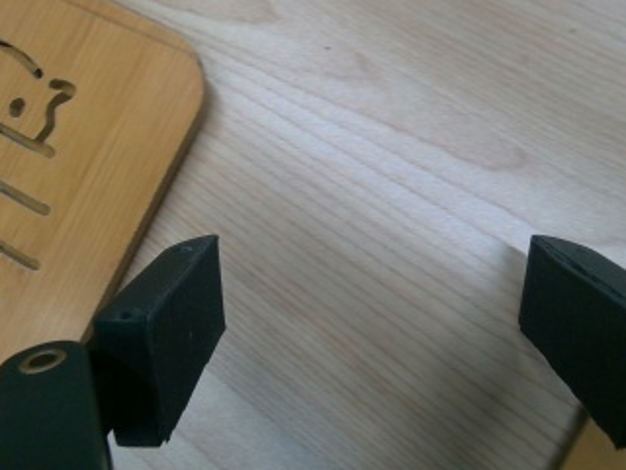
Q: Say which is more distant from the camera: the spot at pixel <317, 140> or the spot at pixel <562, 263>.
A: spot at pixel <317, 140>
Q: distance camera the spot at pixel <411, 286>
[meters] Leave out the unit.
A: 0.110
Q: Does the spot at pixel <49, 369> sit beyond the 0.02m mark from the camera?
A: yes
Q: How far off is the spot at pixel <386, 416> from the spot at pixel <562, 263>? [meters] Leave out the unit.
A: 0.059
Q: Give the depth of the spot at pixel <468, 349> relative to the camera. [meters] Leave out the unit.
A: 0.105
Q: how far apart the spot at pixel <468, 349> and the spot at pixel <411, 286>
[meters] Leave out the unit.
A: 0.021
